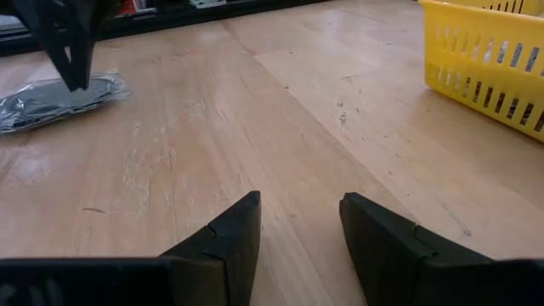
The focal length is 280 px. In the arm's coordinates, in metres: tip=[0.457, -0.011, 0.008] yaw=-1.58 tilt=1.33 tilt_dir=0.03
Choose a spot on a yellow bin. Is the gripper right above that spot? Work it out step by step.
Yellow bin: at (484, 33)
Going straight down, the gripper lands at: (301, 219)
Gap right in the image ≈ 0.103 m
Gap up in the image ≈ 0.073 m
Image right, in the arm's axes = (cos(yaw), sin(yaw)) = (cos(-1.58), sin(-1.58)) = (-0.009, -1.000)
Image up, in the arm's axes = (-sin(yaw), cos(yaw)) = (1.000, -0.009)
Move = gap right × image right + gap up × image up = 0.103 × (-0.009, -1.000) + 0.073 × (1.000, -0.009) = (0.072, -0.104) m
Target = tip + move = (0.457, -0.011) + (0.072, -0.104) = (0.529, -0.115) m
Length of the move = √(0.072² + (-0.104)²) = 0.126 m
Lined up (within 0.02 m)? 0.126 ≥ 0.02, so no
